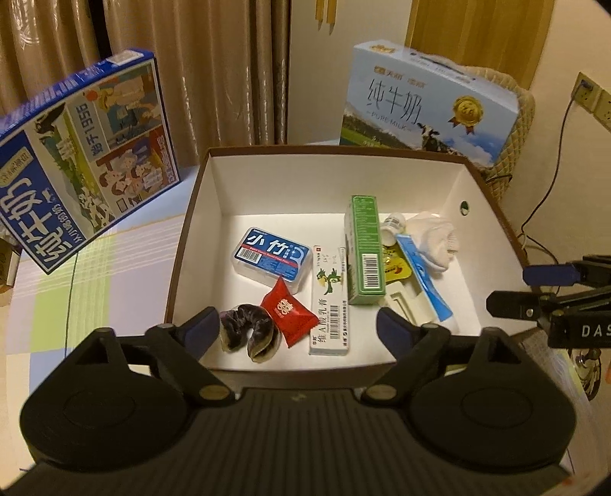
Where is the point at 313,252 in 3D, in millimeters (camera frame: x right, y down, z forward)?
(18, 12, 333)

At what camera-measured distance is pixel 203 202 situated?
0.971 feet

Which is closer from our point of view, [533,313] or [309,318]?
[533,313]

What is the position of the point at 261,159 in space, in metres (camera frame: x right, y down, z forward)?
(-0.043, -0.097, 0.324)

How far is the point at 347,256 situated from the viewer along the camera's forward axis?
1.097 feet

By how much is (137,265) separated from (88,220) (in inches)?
4.26

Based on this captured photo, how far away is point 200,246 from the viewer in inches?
11.08

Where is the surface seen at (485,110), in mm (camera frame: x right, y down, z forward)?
(263, -187, 306)

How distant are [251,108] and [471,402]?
1.35 metres

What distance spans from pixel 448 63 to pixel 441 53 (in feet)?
0.41

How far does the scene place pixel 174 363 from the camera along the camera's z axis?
71mm

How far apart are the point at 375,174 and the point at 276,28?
1.03m

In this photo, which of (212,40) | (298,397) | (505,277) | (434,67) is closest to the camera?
(298,397)

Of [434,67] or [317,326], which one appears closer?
[317,326]

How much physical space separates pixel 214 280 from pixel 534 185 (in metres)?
0.91

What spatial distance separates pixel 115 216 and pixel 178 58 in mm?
954

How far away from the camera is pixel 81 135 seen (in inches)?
9.97

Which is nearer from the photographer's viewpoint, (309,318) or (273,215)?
(309,318)

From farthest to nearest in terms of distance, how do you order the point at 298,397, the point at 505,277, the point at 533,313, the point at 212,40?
the point at 212,40
the point at 505,277
the point at 533,313
the point at 298,397

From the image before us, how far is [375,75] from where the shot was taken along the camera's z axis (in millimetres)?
380

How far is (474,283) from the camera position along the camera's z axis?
32.2 cm

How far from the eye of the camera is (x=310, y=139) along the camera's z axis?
1150mm

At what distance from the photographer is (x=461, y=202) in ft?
1.15
